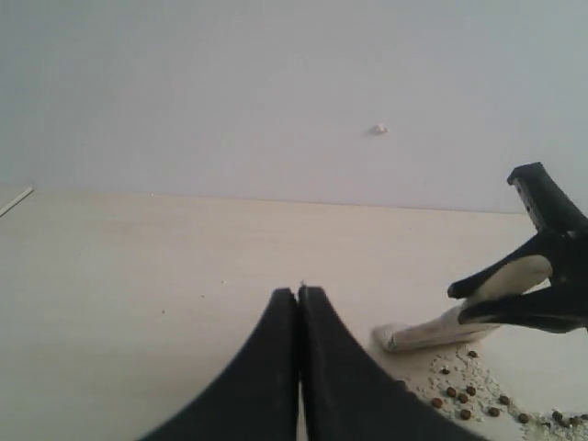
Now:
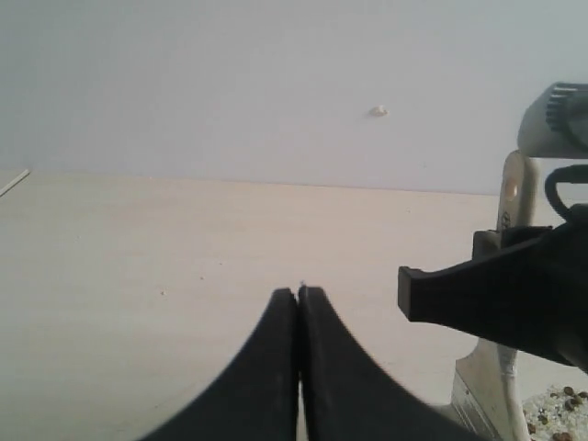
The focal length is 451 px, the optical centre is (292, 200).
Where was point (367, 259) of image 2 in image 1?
[368, 277]
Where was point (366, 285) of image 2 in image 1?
[367, 304]
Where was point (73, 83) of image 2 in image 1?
[78, 101]
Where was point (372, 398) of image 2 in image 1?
on the gripper
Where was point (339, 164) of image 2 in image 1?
[340, 182]
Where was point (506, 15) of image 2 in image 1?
[504, 36]
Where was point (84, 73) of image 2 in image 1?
[88, 92]
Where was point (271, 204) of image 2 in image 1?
[272, 221]
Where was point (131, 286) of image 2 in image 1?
[132, 304]
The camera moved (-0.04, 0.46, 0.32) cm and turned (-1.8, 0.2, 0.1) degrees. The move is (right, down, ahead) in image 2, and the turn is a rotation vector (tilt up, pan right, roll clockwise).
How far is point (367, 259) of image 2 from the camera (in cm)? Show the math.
Same point in image 1: (368, 277)
Lens distortion: small
Without the rotation = (368, 277) rotated by (1.8, -0.2, -0.1) degrees = (366, 262)
Disparity in y = 262 - 259 = 3 px, too small to triangulate
Estimated depth: about 52.9 cm
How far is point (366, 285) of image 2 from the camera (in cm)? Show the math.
Same point in image 1: (367, 304)
Lens distortion: small
Without the rotation = (367, 304) rotated by (1.8, -0.2, -0.1) degrees = (365, 289)
Disparity in y = 289 - 285 = 4 px, too small to triangulate
Estimated depth: about 48.4 cm
